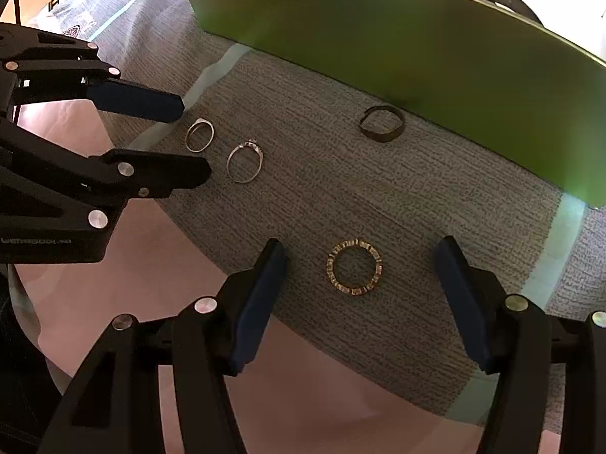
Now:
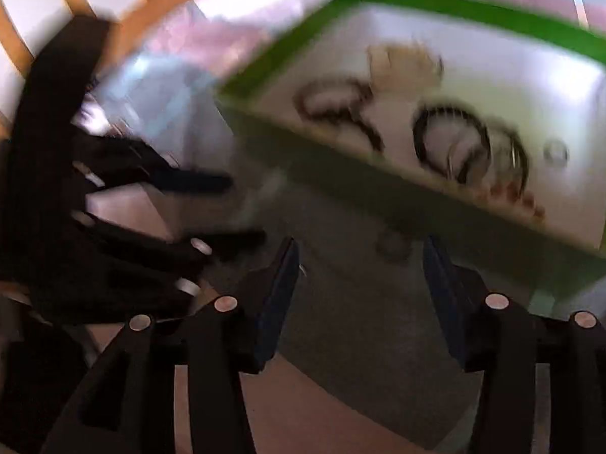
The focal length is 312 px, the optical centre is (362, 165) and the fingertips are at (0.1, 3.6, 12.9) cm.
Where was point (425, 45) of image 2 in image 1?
out of view
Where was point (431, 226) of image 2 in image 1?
[432, 97]
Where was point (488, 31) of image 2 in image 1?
out of view
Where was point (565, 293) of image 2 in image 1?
[597, 201]
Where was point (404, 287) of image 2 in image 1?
[397, 176]
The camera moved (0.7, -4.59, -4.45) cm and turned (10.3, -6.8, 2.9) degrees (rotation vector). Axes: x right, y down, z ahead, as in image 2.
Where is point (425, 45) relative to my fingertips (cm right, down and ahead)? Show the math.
In image 1: out of view, so can't triangulate
Estimated depth ~ 30.8 cm
Right of the camera ~ 6.8 cm
Down from the camera ~ -12.7 cm
From the fingertips = (right, down, depth) - fingertips = (6.8, -12.7, 30.8) - (0.1, 3.6, 12.9) = (6.7, -16.3, 17.9) cm
Between the fingers? no
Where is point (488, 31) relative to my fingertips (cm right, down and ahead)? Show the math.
In image 1: out of view, so can't triangulate
Estimated depth ~ 25.8 cm
Right of the camera ~ 11.9 cm
Down from the camera ~ -12.7 cm
From the fingertips = (right, down, depth) - fingertips = (11.9, -12.7, 25.8) - (0.1, 3.6, 12.9) = (11.8, -16.3, 12.9) cm
Between the fingers? no
